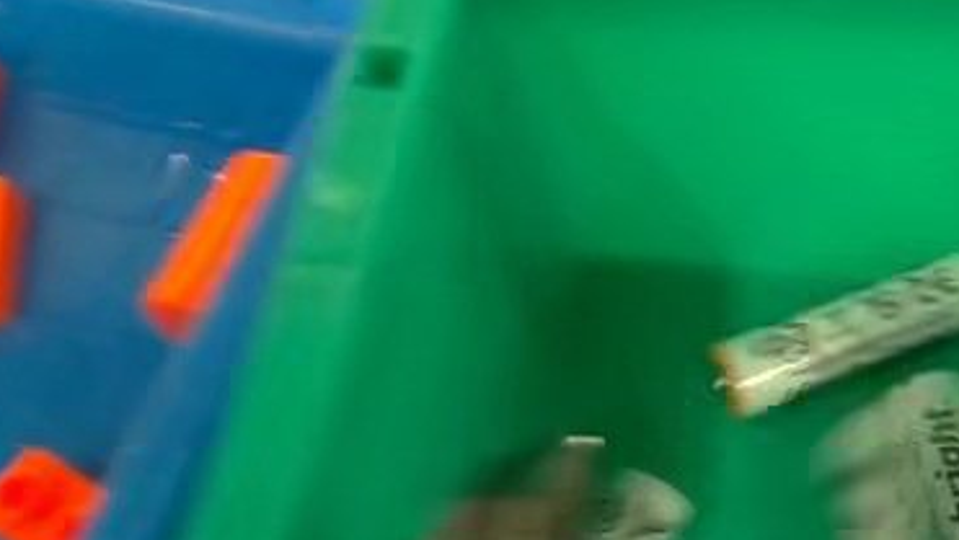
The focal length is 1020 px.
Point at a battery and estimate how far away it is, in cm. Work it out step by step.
Location: (939, 301)
Edge pixels: (843, 298), (868, 364)
Size in the image = sqrt((868 - 843)^2 + (364 - 298)^2) = 71 px
True size ≈ 1.3 cm
Distance = focal length * true size / size in the image = 1020 * 1.3 / 71 = 18.7 cm
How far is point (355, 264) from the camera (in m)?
0.115
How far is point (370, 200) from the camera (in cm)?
11.9
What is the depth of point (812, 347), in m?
0.181
